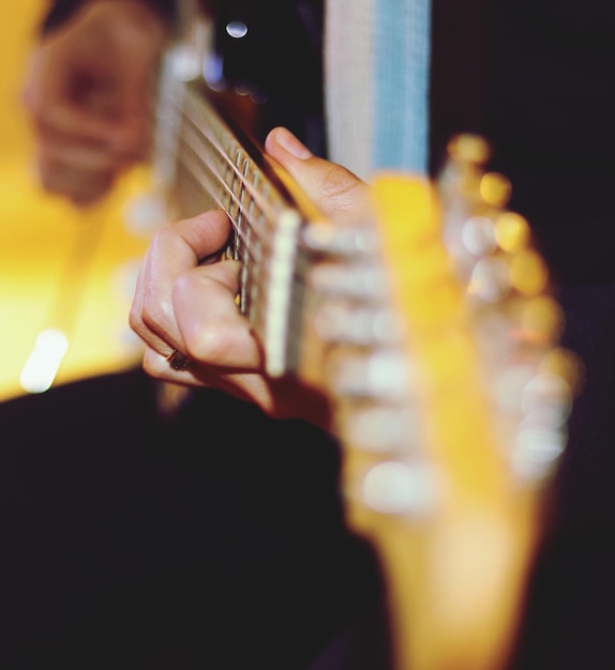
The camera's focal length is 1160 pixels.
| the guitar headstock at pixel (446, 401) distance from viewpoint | 0.280 m |
